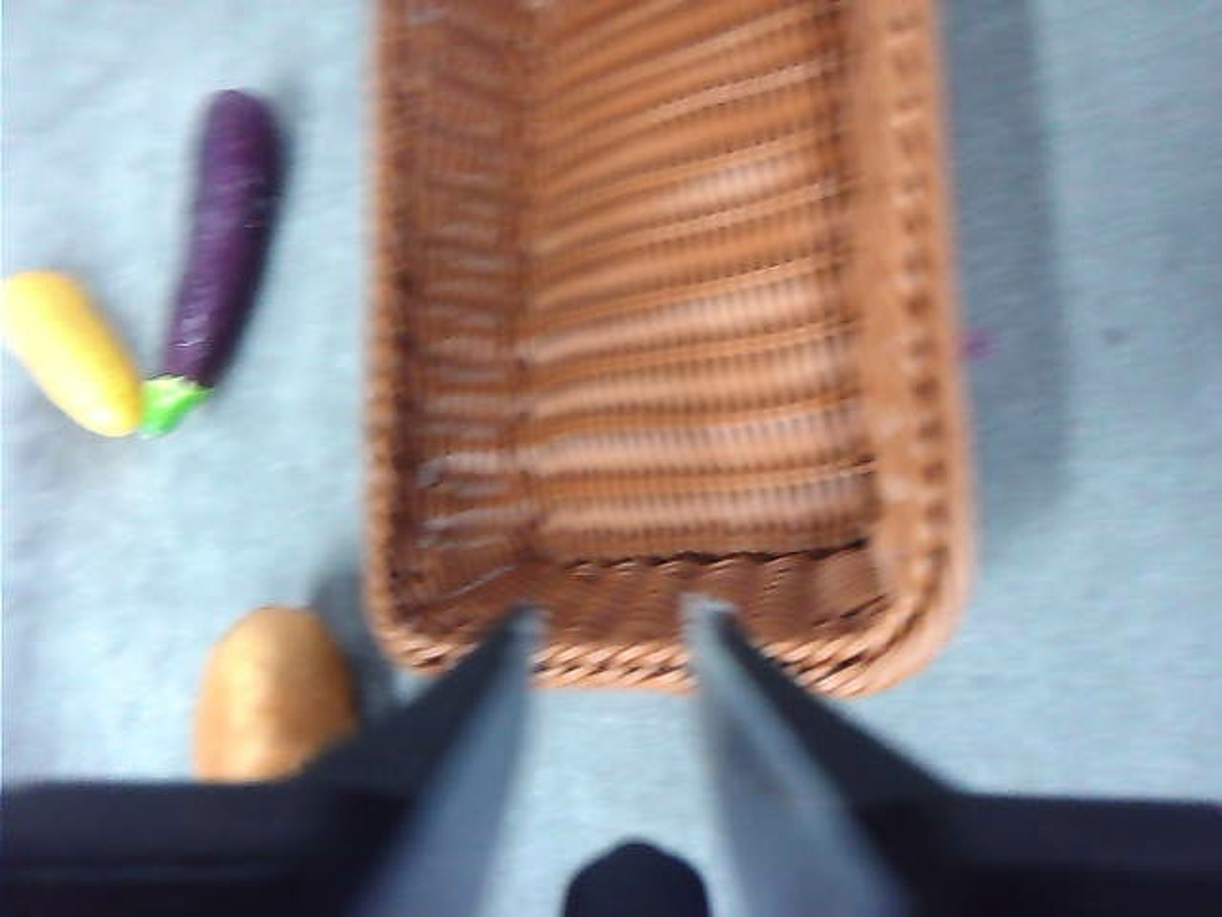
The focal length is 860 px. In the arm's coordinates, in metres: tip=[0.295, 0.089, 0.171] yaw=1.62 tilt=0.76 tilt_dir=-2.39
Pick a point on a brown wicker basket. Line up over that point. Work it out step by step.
Brown wicker basket: pixel (663, 367)
Where the gripper would land: (625, 622)
Error right in the picture ≈ -0.073 m (measured in the arm's xy plane; from this camera angle, the point appears right of the landing spot)
Error up in the picture ≈ 0.089 m
Picture right, in the arm's axes = (cos(yaw), sin(yaw)) = (cos(1.62), sin(1.62)) = (-0.049, 0.999)
Picture up, in the arm's axes = (-sin(yaw), cos(yaw)) = (-0.999, -0.049)
Move = error right × picture right + error up × picture up = -0.073 × (-0.049, 0.999) + 0.089 × (-0.999, -0.049) = (-0.085, -0.077) m
New position = tip + move = (0.295, 0.089) + (-0.085, -0.077) = (0.210, 0.012) m
Length of the move = √((-0.085)² + (-0.077)²) = 0.115 m
Lined up already (within 0.02 m)? 0.115 ≥ 0.02, so no
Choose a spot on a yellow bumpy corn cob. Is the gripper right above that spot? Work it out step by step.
Yellow bumpy corn cob: pixel (58, 333)
Where the gripper would land: (625, 622)
Error right in the picture ≈ -0.404 m
Error up in the picture ≈ 0.140 m
Picture right, in the arm's axes = (cos(yaw), sin(yaw)) = (cos(1.62), sin(1.62)) = (-0.049, 0.999)
Picture up, in the arm's axes = (-sin(yaw), cos(yaw)) = (-0.999, -0.049)
Move = error right × picture right + error up × picture up = -0.404 × (-0.049, 0.999) + 0.140 × (-0.999, -0.049) = (-0.120, -0.410) m
New position = tip + move = (0.295, 0.089) + (-0.120, -0.410) = (0.175, -0.321) m
Length of the move = √((-0.120)² + (-0.410)²) = 0.427 m
Lined up (within 0.02 m)? 0.427 ≥ 0.02, so no
